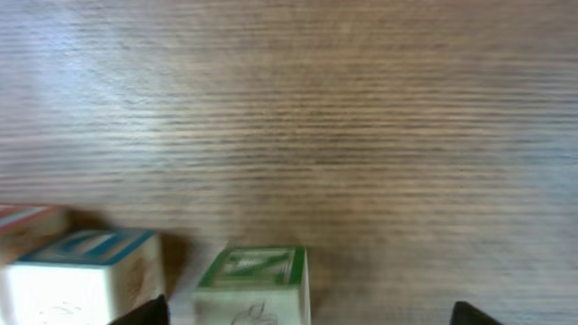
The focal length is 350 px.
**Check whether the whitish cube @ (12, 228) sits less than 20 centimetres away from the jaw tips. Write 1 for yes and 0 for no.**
1

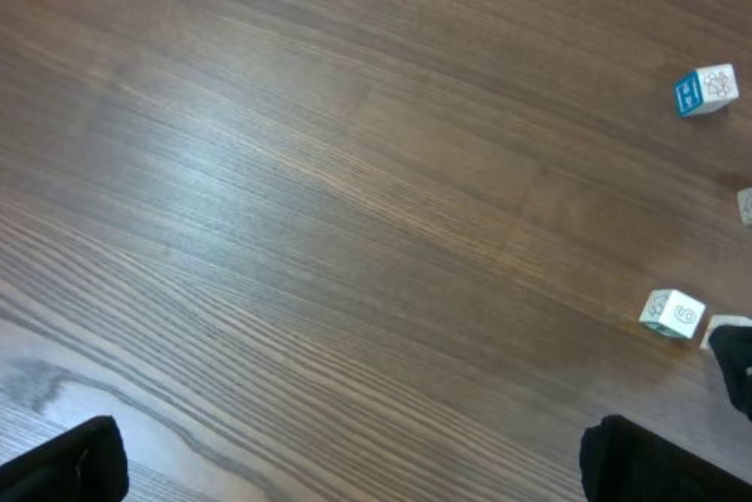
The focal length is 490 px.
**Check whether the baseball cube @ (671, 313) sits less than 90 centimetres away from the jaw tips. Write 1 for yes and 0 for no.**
1

